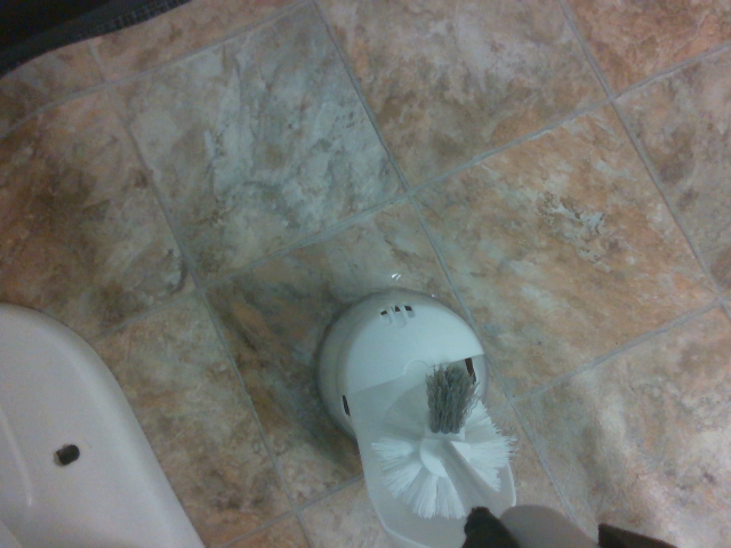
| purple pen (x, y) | Not in view |
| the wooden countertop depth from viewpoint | Not visible |
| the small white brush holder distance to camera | 40 centimetres |
